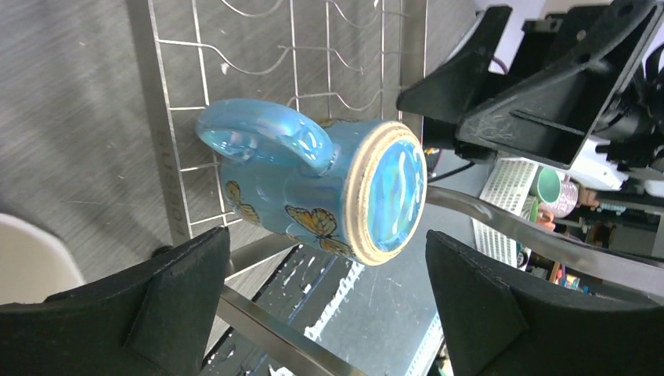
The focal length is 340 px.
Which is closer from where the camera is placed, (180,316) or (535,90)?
(180,316)

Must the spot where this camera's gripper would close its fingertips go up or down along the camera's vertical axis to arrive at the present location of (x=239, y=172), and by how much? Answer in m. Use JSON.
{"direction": "up", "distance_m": 0.029}

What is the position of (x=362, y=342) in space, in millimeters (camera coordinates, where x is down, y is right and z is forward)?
(235, 47, 520)

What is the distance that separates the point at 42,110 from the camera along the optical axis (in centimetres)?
19.6

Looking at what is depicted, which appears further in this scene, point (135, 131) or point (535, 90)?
point (135, 131)

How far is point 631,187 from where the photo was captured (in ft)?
1.708

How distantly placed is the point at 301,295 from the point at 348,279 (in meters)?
0.087

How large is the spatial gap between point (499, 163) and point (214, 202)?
76.0cm

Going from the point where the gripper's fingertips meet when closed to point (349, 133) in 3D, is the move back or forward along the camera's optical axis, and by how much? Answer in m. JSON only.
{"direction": "forward", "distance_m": 0.031}

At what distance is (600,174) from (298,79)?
0.491 meters

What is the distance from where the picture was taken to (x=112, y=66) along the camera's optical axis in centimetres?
21.7

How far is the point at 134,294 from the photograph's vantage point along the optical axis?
77 mm

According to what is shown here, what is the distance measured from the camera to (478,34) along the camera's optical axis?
0.921 feet

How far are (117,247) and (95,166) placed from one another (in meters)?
0.060

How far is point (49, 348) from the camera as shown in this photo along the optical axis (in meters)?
0.055

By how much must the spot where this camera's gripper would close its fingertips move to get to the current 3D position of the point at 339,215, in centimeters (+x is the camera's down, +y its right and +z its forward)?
(-0.5, 0.6, 2.0)

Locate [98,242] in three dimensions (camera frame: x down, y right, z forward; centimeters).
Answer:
(3.6, -16.0, 23.0)

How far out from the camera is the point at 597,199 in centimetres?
59.1

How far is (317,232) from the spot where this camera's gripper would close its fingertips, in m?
0.038

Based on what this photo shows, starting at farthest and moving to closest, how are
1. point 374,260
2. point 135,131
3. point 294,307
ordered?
1. point 294,307
2. point 135,131
3. point 374,260

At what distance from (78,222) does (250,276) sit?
158mm

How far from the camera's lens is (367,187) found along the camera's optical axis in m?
0.169

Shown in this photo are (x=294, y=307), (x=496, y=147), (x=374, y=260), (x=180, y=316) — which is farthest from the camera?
(x=294, y=307)

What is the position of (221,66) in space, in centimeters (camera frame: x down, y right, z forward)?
(-10.1, -8.9, 27.4)

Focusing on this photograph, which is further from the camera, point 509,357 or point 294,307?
point 294,307

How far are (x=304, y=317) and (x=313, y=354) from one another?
0.832 feet

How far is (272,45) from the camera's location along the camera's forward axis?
307 millimetres
